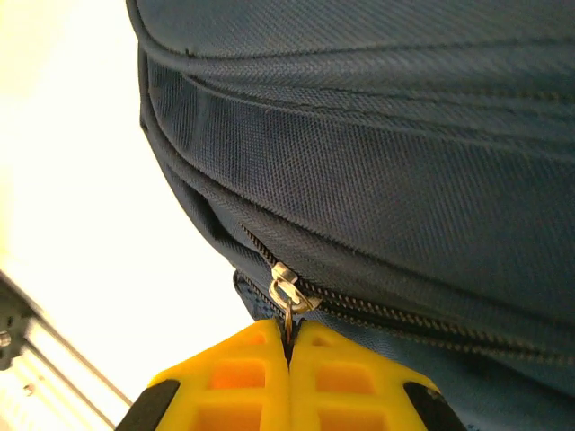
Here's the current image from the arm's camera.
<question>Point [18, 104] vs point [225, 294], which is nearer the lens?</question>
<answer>point [225, 294]</answer>
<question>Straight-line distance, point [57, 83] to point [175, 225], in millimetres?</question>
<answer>155 mm</answer>
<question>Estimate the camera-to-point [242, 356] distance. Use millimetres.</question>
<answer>72 mm</answer>
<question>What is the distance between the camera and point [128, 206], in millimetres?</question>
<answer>249 mm</answer>
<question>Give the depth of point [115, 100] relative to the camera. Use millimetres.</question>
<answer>246 mm</answer>
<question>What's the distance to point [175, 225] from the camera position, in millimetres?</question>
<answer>233 mm</answer>
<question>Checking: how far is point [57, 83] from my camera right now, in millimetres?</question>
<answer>270 mm</answer>
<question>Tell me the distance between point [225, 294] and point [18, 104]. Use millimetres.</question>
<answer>243 mm</answer>
